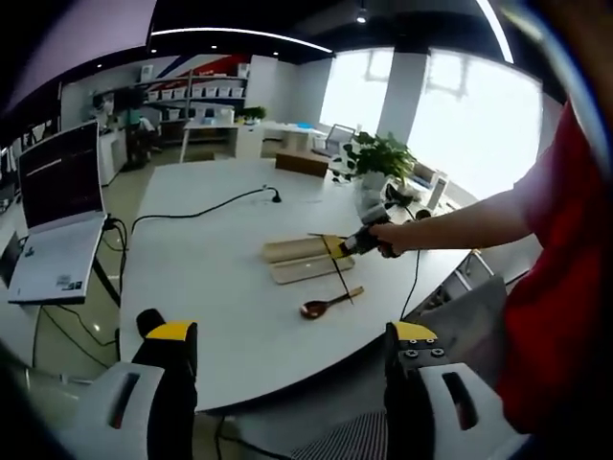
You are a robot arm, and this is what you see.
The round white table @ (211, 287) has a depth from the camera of 404 mm.
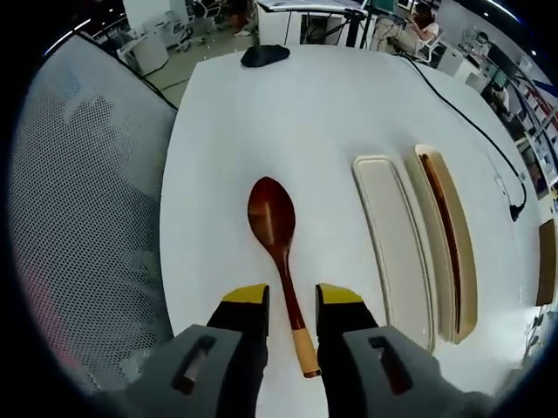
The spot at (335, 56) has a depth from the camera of 308 mm.
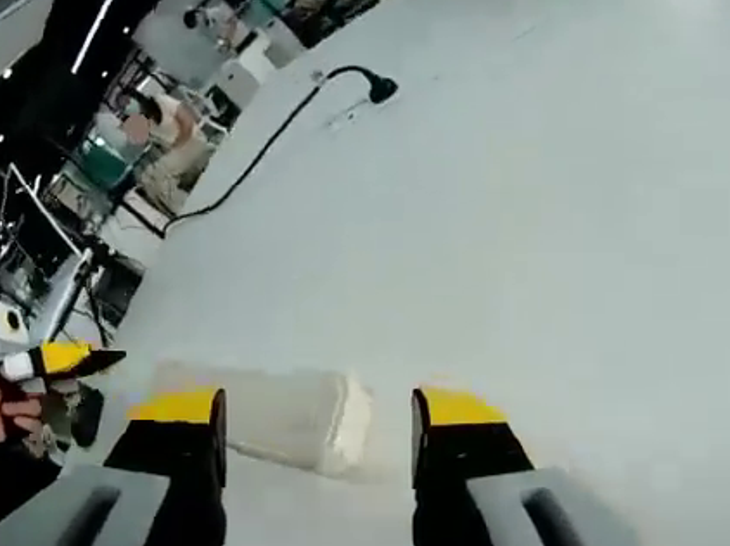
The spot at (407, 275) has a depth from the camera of 247 mm.
